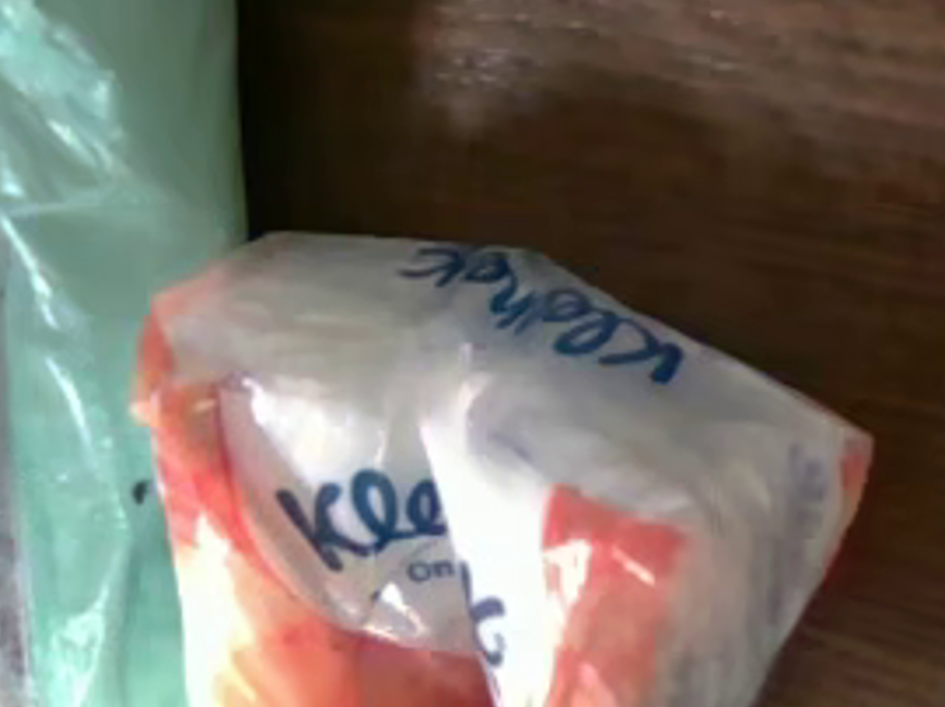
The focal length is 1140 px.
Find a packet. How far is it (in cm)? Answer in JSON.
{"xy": [509, 505], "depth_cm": 6.8}
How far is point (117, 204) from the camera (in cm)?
8.1
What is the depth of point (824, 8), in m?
0.073
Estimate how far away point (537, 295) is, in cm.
8.2
